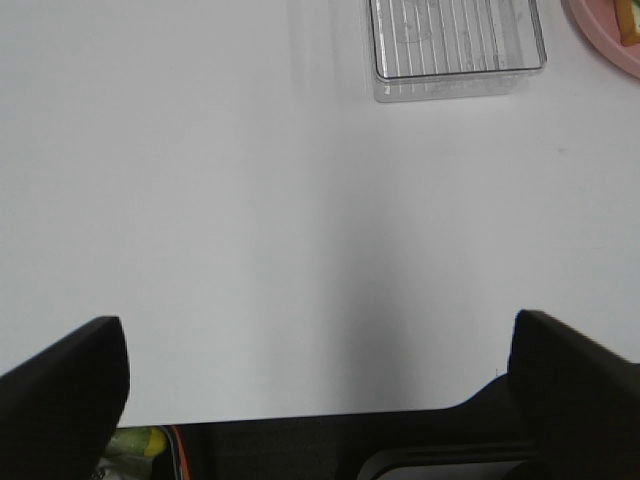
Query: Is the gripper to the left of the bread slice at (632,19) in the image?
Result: yes
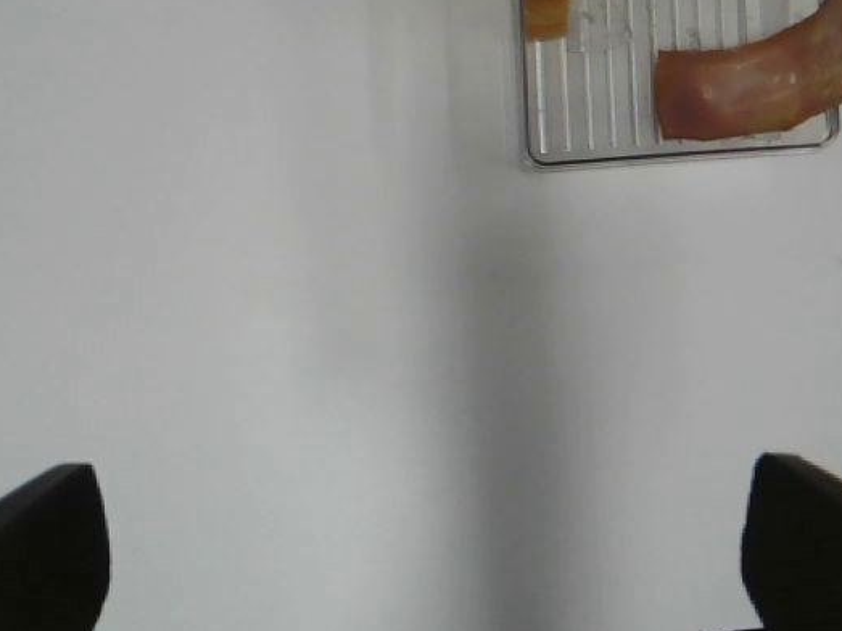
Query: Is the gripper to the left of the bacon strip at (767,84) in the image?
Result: yes
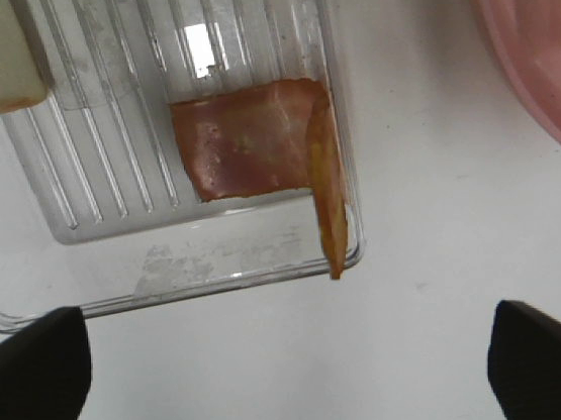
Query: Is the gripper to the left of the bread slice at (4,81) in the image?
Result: no
